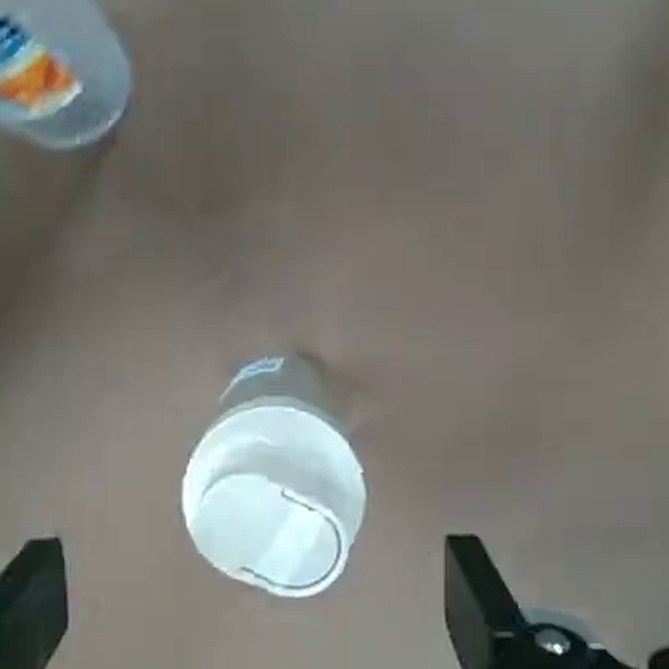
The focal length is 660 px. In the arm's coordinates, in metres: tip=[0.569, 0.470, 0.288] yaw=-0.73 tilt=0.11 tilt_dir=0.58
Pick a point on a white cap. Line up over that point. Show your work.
White cap: pixel (273, 492)
Spot straight below the gripper: (263, 514)
Error right in the image ~ 0.002 m
Error up in the image ~ 0.006 m
Image right, in the arm's axes = (cos(yaw), sin(yaw)) = (cos(-0.73), sin(-0.73)) = (0.745, -0.667)
Image up, in the arm's axes = (-sin(yaw), cos(yaw)) = (0.667, 0.745)
Move = error right * image right + error up * image up = 0.002 * (0.745, -0.667) + 0.006 * (0.667, 0.745) = (0.005, 0.003) m
Goal = tip + move = (0.569, 0.470) + (0.005, 0.003) = (0.574, 0.473) m
Distance to move = sqrt(0.005**2 + 0.003**2) = 0.006 m
Already lined up (within 0.02 m)? 0.006 < 0.02, so yes
